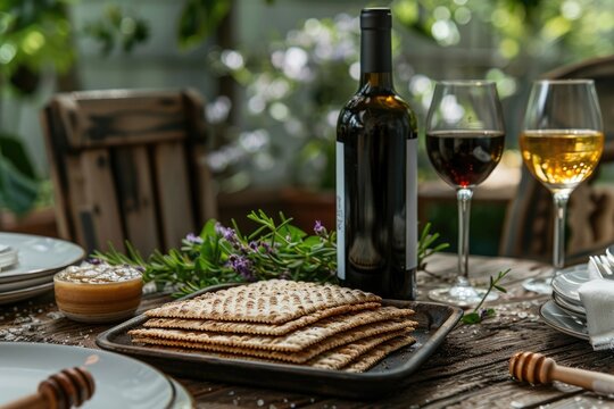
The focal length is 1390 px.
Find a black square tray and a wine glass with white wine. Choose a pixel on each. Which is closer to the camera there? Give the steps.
Black square tray: at (297, 373), depth: about 116.1 cm
Wine glass with white wine: at (561, 150), depth: about 152.1 cm
Compare the depths: 116.1 < 152.1
Closer: black square tray
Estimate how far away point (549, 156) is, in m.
1.527
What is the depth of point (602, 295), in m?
1.268
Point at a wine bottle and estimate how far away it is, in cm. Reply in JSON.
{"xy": [376, 174], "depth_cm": 137.0}
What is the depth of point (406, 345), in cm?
127.9
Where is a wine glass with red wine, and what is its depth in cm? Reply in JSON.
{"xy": [463, 160], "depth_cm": 148.2}
